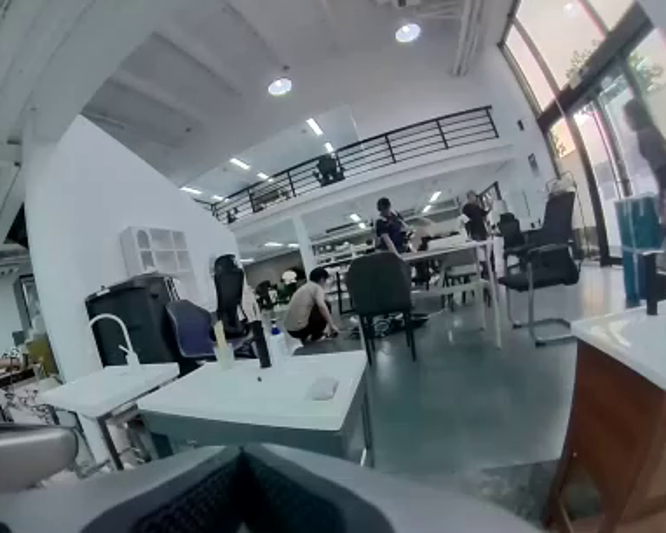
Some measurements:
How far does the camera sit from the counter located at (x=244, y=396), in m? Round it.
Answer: 0.64 metres
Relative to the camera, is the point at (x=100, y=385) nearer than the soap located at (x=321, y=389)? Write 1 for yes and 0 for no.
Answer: 0
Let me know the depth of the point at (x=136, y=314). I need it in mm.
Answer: 1347 millimetres
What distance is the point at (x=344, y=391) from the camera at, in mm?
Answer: 600 millimetres
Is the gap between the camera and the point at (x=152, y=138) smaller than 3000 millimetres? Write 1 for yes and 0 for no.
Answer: 0
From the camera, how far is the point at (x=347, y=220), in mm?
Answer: 6616 millimetres
